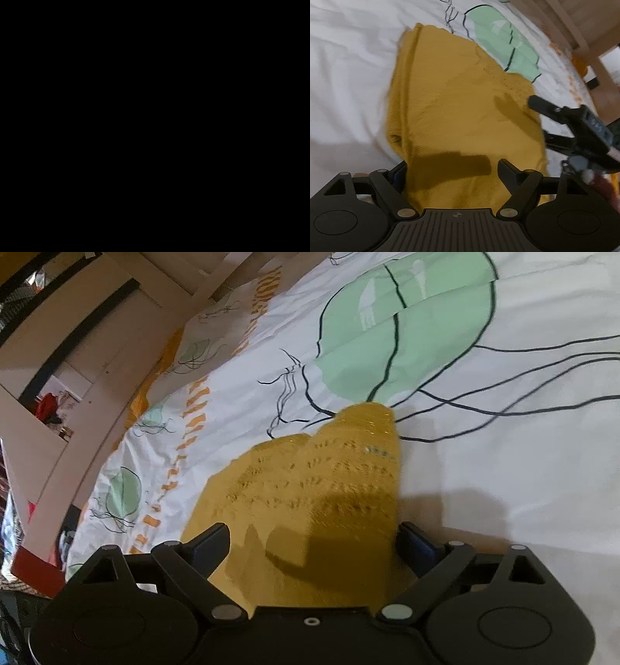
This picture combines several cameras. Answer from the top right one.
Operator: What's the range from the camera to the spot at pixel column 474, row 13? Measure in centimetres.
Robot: 33.5
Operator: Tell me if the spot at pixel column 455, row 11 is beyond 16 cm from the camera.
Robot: Yes
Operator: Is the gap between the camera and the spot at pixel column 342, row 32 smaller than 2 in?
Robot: No
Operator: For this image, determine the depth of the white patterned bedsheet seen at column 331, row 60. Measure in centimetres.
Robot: 11.0
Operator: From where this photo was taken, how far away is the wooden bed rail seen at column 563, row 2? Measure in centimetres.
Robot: 78.7
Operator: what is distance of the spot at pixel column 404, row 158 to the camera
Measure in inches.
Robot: 4.9
